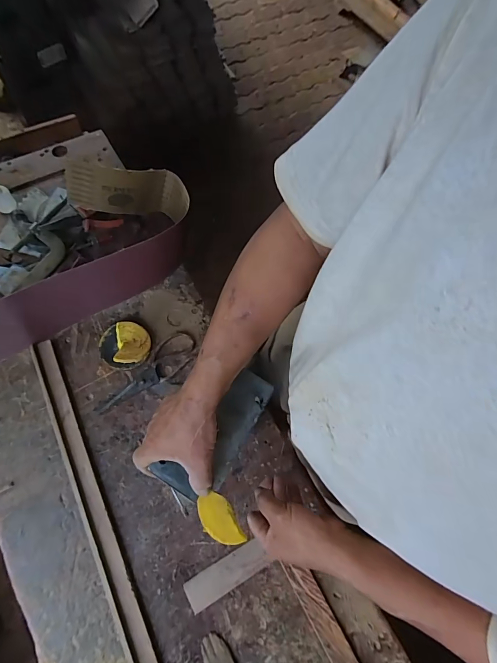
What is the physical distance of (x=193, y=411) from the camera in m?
0.39

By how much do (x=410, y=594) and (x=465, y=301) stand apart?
33.2cm

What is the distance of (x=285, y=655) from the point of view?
1.757ft

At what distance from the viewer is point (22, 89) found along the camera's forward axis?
1.49 metres

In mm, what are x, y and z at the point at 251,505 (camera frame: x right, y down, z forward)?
(0, 286, 591)

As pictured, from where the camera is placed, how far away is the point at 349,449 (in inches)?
13.14

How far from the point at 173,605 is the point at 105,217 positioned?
2.255 feet

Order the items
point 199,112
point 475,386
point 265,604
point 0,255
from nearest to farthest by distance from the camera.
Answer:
point 475,386
point 265,604
point 0,255
point 199,112

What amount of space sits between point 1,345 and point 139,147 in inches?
53.33

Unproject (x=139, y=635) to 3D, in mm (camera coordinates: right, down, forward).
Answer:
(-160, 437, 504)

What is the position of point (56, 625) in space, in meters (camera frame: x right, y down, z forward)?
(-0.286, 0.432, 0.504)

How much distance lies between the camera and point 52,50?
1.35m

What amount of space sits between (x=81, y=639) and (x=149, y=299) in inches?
21.36

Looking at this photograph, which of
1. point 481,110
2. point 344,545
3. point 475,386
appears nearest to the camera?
point 481,110

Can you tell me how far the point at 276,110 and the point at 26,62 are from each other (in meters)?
1.16

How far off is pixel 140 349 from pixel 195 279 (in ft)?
2.83

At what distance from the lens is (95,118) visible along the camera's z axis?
1.41 m

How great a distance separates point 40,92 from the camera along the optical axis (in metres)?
1.26

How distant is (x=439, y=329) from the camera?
219 millimetres

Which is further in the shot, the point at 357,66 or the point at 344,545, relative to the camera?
the point at 357,66

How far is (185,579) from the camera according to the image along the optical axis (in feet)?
1.78

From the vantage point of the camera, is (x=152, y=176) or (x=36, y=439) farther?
(x=152, y=176)

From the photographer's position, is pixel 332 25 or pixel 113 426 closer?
pixel 113 426
